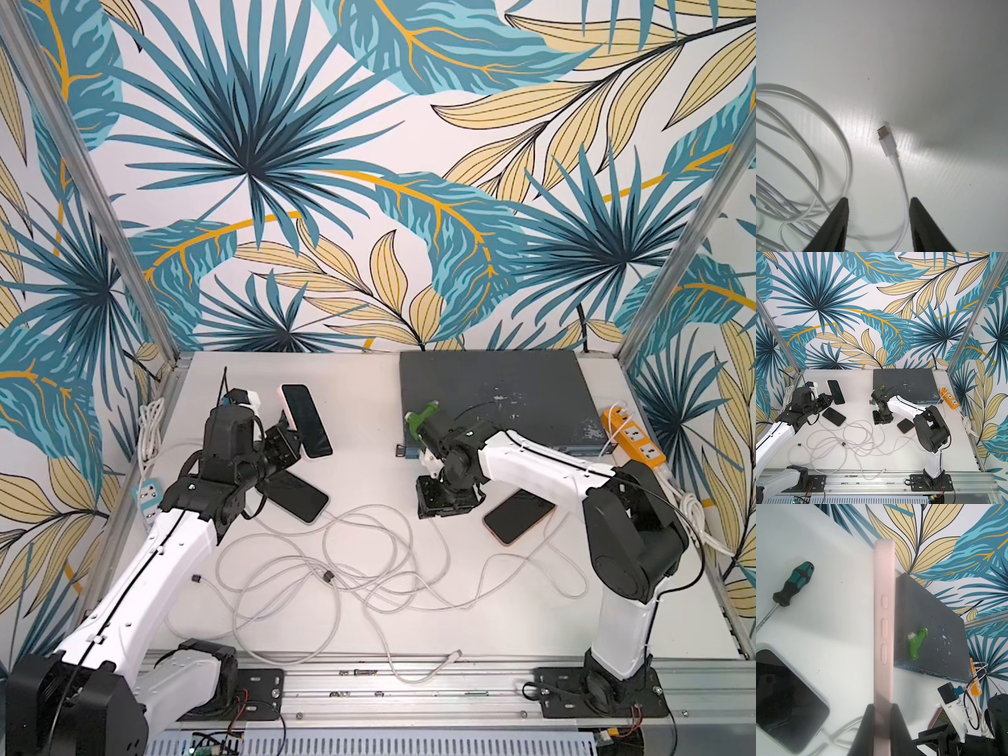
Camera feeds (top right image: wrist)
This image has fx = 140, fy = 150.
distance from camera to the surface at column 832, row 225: 0.070 m
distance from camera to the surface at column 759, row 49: 0.115 m
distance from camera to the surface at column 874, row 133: 0.123 m
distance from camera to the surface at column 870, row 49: 0.098 m
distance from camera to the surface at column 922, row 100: 0.104 m
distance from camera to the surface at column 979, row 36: 0.083 m
